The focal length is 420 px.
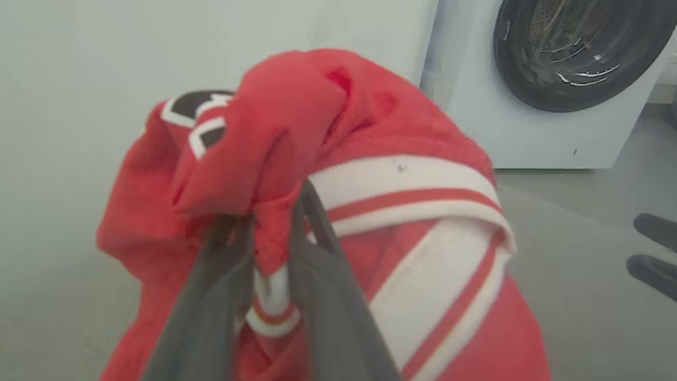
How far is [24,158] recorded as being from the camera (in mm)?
396

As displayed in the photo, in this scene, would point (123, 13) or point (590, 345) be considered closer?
point (590, 345)

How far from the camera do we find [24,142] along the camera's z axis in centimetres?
39.0

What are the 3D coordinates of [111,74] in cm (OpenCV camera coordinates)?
(-25.2, -12.9, 42.9)

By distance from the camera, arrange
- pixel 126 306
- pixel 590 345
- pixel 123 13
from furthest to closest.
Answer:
1. pixel 123 13
2. pixel 590 345
3. pixel 126 306

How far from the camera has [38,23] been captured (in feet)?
1.167

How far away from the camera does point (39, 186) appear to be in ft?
1.376

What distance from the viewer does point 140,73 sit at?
453 mm

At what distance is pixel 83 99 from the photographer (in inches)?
16.50

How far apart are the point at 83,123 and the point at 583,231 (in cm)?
58.1

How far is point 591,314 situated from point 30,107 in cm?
56.4

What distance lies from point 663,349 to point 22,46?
2.061 ft

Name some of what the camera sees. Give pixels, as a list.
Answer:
- red cloth (337, 157)
- white washing machine (581, 13)

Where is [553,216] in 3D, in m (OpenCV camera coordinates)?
(0.255, 0.030, 0.529)

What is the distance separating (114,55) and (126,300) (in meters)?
0.271

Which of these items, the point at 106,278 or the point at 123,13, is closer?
the point at 106,278

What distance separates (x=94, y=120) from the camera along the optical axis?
1.435 feet

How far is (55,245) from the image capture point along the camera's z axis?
1.517 feet
